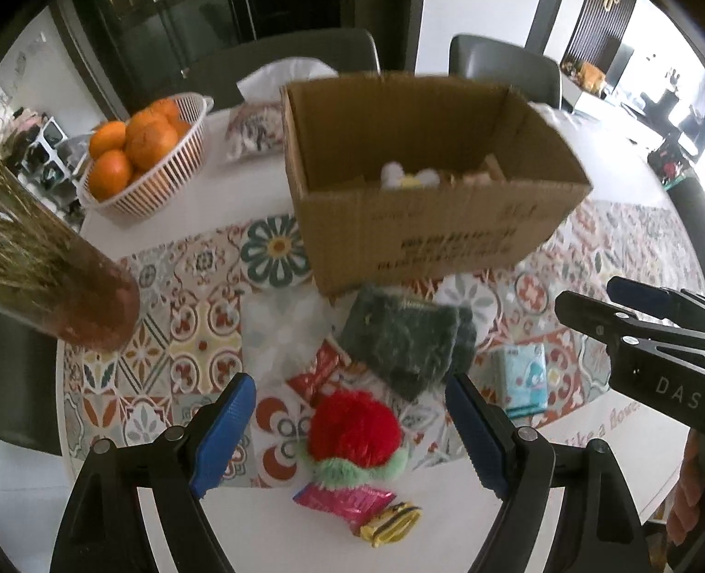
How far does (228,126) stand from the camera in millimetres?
358

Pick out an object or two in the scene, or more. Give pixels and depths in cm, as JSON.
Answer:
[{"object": "dark green furry pouch", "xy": [407, 341], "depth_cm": 23.4}, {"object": "cardboard box", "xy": [427, 232], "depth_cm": 18.8}, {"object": "red pom-pom", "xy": [353, 425], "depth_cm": 18.6}, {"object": "worktop", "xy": [445, 531], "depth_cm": 18.8}]

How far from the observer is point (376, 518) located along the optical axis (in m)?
0.18

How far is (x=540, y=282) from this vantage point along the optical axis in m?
0.28

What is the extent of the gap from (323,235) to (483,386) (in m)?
0.21

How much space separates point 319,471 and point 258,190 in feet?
1.05

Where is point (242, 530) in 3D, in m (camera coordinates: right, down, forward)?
(-0.111, 0.243, 0.188)

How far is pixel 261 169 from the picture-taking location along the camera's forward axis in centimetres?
35.0

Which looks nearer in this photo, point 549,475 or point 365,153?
point 549,475

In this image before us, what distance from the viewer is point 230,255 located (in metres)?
0.30

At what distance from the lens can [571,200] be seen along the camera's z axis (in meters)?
0.16

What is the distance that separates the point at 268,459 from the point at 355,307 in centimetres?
16.7

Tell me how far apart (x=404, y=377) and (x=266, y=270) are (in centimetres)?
17.7

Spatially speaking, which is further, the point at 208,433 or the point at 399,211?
the point at 399,211

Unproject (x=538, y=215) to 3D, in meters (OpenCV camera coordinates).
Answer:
(0.146, -0.058, 0.184)

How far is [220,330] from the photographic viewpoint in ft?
0.88

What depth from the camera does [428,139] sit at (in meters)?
0.27
